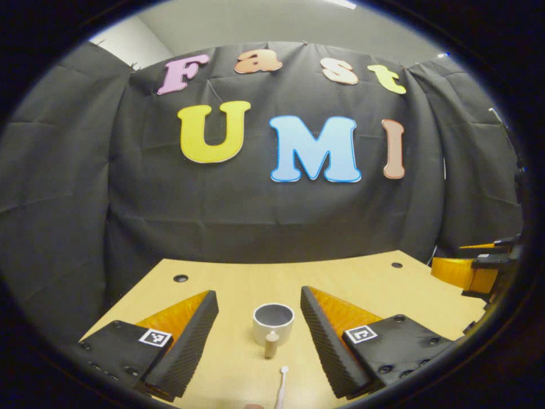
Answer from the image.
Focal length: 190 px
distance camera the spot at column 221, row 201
about 26.2 in
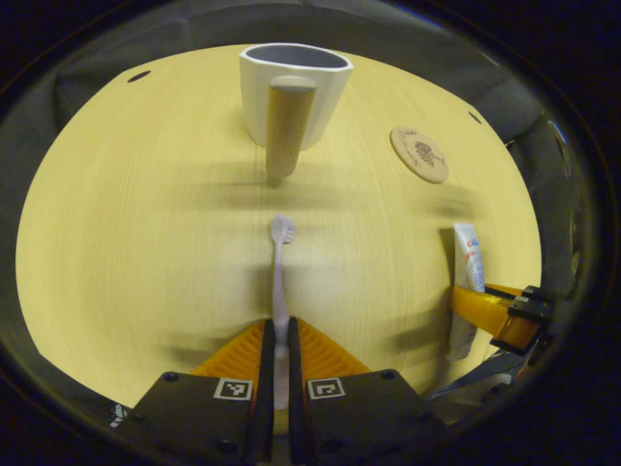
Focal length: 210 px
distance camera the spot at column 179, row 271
about 5.0 in
